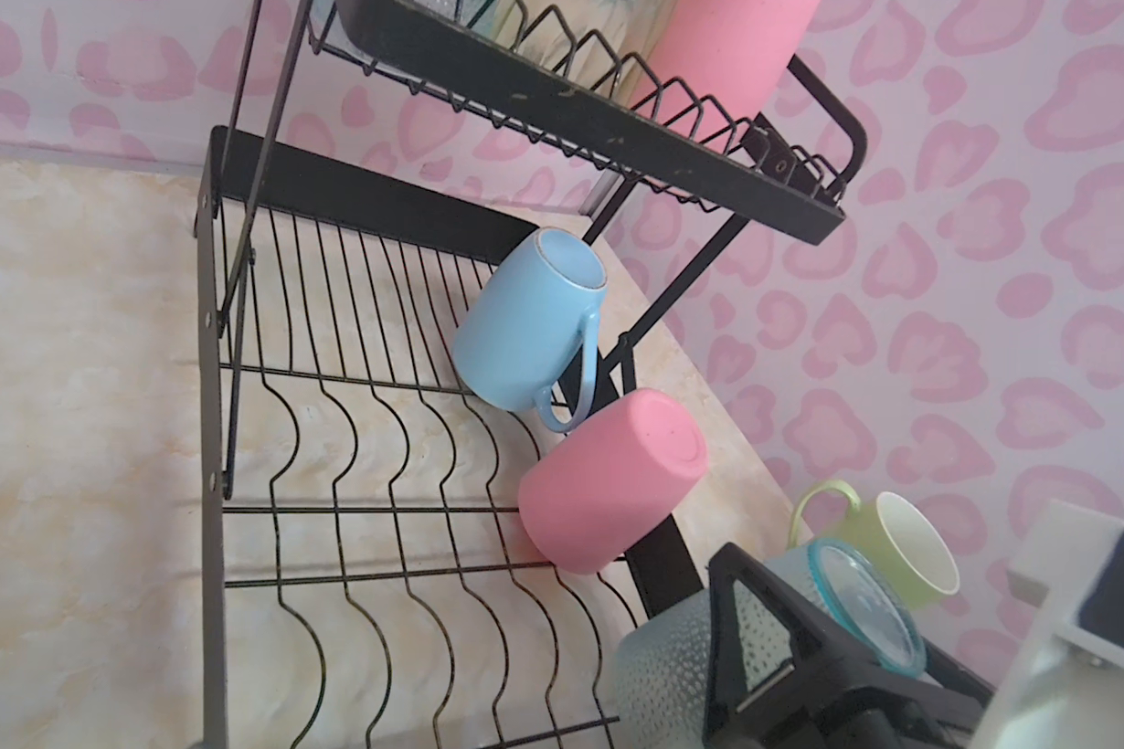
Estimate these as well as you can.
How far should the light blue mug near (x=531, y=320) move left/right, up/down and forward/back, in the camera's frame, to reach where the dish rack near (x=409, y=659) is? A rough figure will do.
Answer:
left 7cm; down 18cm; back 8cm
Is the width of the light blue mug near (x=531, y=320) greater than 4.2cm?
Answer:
yes
